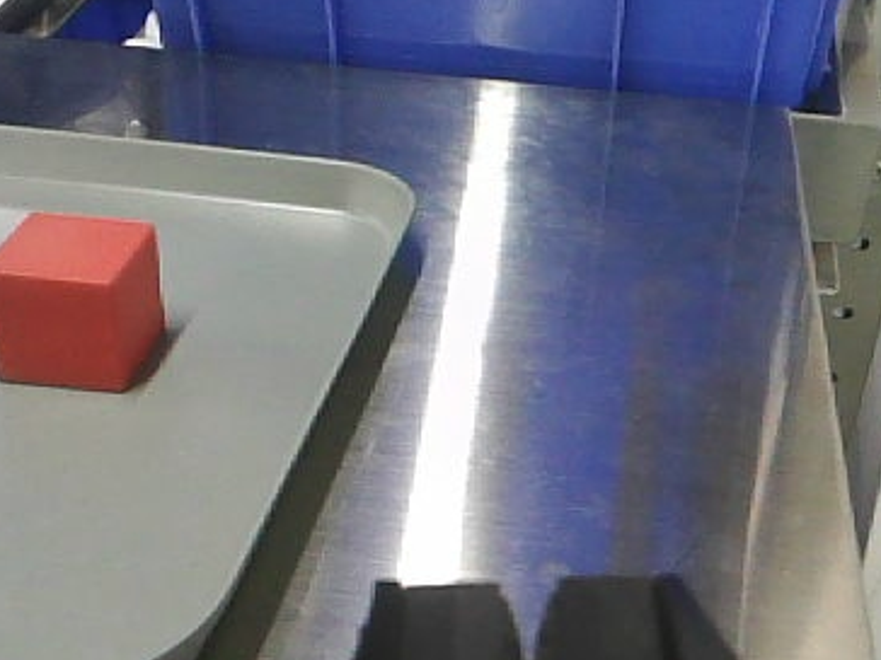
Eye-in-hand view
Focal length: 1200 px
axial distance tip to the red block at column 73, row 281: 19.9 cm
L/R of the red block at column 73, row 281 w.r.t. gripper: Left
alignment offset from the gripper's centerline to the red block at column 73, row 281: 11.7 cm left; 2.9 cm down
